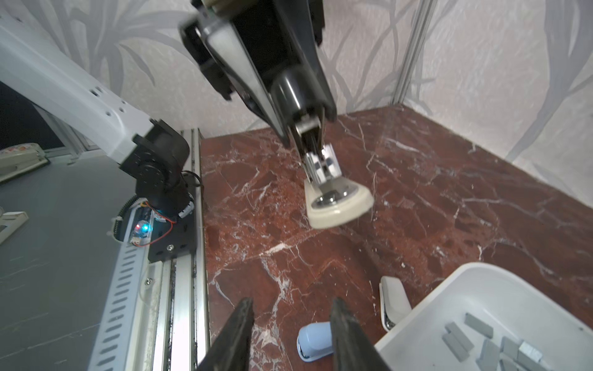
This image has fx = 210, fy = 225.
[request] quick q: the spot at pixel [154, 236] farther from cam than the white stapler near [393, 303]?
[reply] Yes
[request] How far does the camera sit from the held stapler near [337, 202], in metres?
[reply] 0.104 m
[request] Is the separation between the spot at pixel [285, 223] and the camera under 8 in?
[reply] No
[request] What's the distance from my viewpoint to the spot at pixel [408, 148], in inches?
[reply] 21.7 in
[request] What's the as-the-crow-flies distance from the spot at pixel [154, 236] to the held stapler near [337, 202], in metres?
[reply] 0.364 m
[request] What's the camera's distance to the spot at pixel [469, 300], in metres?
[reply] 0.275 m
